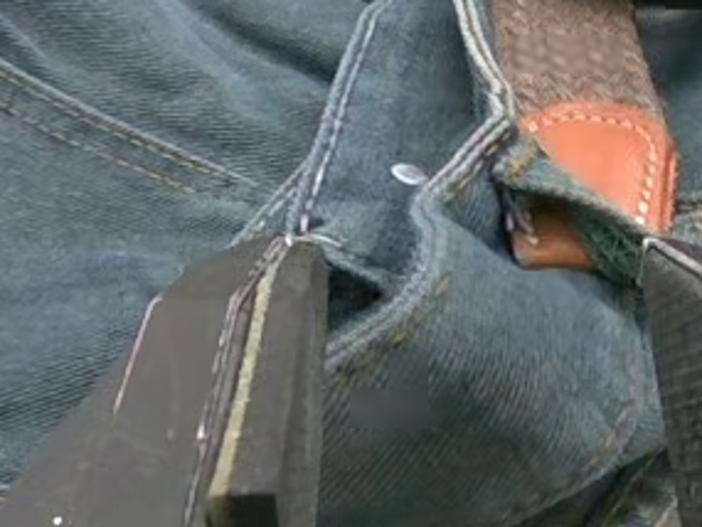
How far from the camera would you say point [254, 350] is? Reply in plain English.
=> Depth: 0.073m.
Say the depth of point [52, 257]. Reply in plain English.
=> Maybe 0.225m.
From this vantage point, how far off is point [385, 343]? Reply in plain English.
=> Maybe 0.145m.
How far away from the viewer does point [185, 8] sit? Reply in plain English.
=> About 0.283m from the camera.
